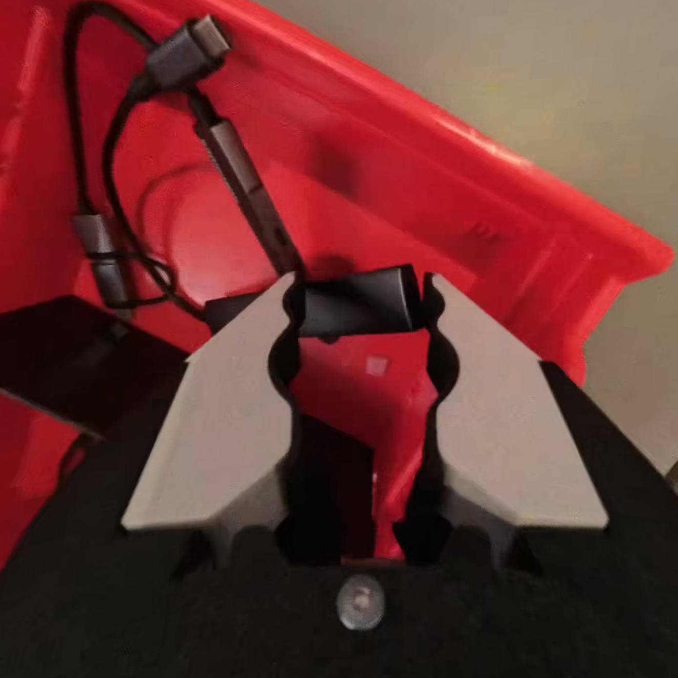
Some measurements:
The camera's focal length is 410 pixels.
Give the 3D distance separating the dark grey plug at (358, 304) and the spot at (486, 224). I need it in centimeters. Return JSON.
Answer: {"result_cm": 7.2}
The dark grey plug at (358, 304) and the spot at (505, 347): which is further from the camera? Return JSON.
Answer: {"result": "dark grey plug at (358, 304)"}
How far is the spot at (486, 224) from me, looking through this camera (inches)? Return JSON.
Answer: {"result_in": 6.6}
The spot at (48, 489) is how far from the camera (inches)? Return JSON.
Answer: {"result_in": 10.8}
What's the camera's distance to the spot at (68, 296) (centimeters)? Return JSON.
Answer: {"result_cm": 22.7}
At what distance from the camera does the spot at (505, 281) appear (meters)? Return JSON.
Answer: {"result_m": 0.160}
